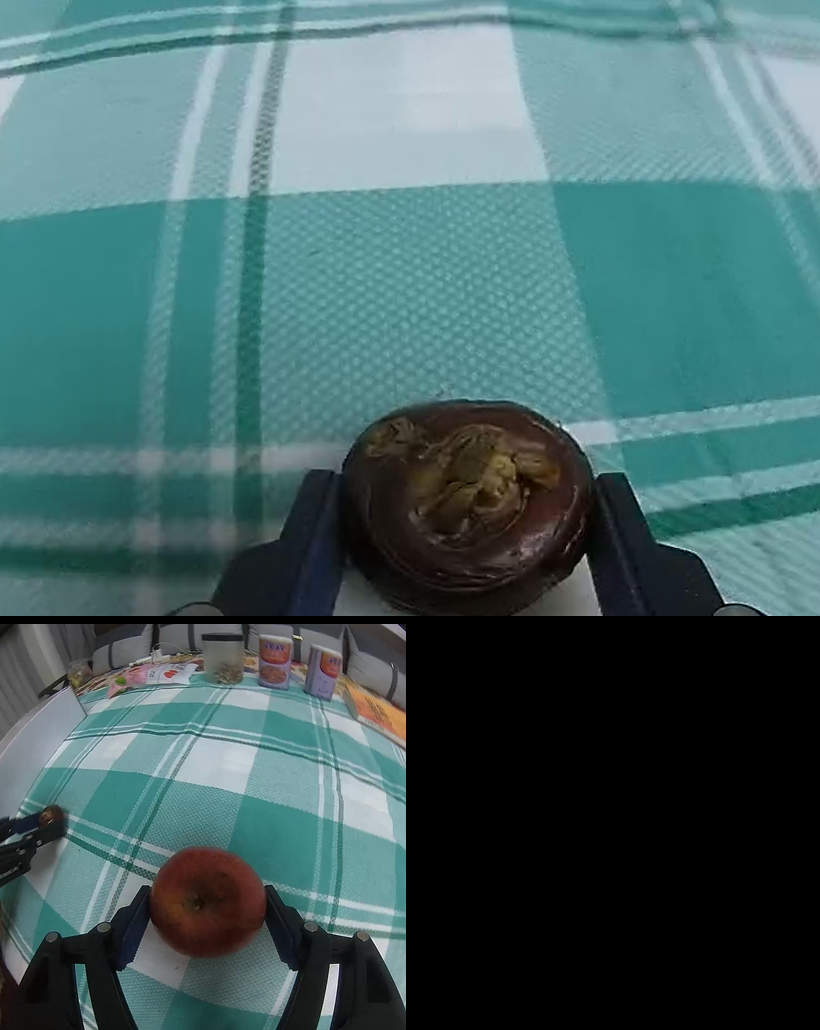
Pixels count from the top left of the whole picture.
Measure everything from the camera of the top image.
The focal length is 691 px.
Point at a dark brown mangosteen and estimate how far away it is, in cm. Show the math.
Position in the image: (468, 537)
Edge pixels: (342, 509), (589, 516)
Span in pixels = √((589 - 342)² + (516 - 509)²) = 247 px
Real span ≈ 4.2 cm
Distance from the camera = focal length × real span / span in pixels = 691 × 4.2 / 247 = 11.7 cm
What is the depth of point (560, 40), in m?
0.23
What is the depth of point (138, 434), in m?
0.14
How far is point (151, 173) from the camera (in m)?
0.18
